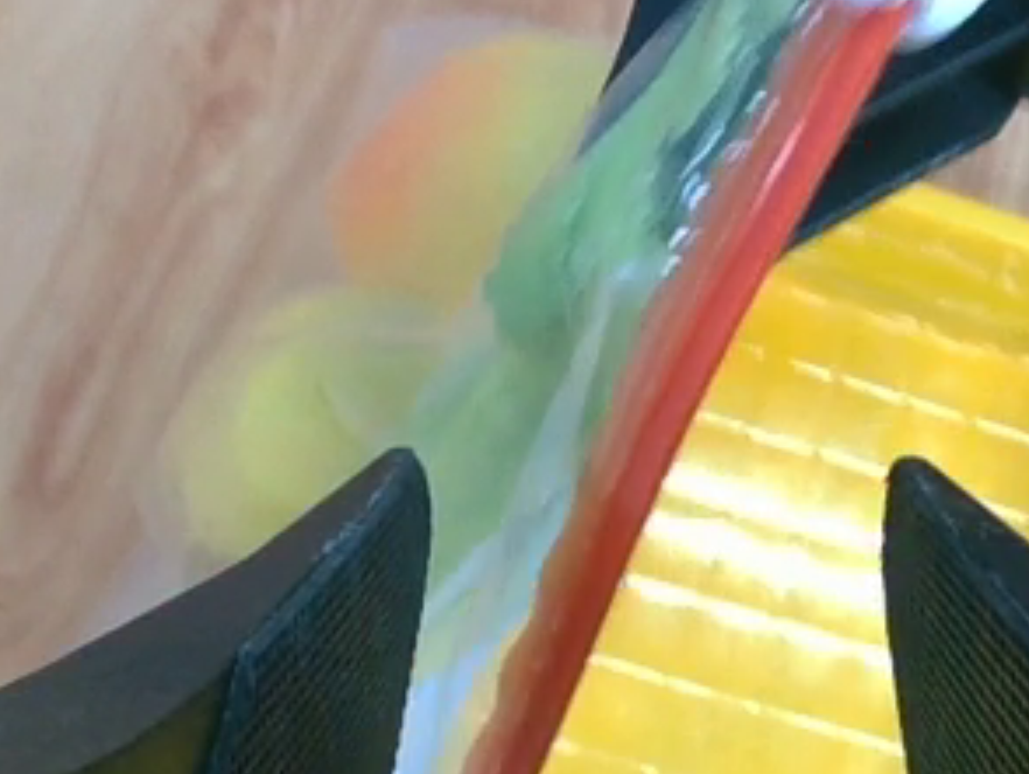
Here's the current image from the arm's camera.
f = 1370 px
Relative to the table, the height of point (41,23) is zero centimetres.
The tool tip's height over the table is twenty-eight centimetres.
